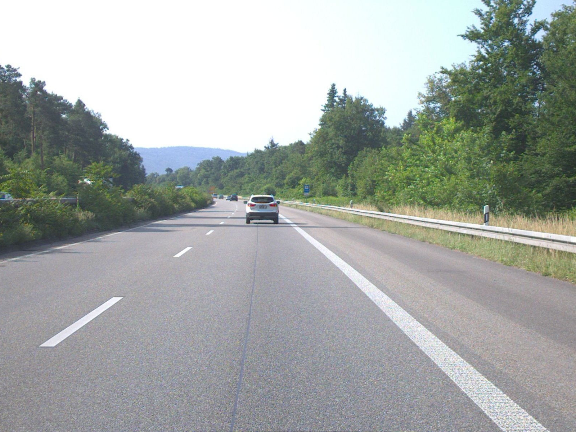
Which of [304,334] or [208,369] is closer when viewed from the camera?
[208,369]

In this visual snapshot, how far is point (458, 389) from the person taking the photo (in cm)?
999

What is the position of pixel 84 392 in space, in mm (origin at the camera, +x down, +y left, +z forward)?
(1376, 1590, 9652)

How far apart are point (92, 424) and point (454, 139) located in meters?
65.1

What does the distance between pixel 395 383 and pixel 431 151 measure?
6382cm

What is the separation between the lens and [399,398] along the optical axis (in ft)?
31.3

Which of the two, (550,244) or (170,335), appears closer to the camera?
(170,335)

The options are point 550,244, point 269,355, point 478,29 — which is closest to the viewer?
point 269,355

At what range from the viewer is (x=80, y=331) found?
13.9 meters

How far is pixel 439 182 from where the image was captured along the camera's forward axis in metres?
69.8

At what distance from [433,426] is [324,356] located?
11.9 feet

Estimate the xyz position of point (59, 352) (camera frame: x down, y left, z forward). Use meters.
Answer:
(1.32, 2.23, 12.04)

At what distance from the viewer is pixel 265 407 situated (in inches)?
360

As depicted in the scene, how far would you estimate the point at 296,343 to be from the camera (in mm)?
12920

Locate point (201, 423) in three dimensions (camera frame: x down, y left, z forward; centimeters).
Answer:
(141, 59, 844)

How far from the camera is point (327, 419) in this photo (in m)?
8.57

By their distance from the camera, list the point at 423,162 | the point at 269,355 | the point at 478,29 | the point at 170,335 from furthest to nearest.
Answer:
the point at 478,29 > the point at 423,162 > the point at 170,335 > the point at 269,355

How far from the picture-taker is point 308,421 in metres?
8.48

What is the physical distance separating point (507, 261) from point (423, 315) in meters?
13.3

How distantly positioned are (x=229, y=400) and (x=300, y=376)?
1352 millimetres

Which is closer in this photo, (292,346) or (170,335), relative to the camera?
(292,346)

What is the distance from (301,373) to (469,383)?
4.82 feet

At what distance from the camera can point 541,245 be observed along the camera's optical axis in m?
27.5
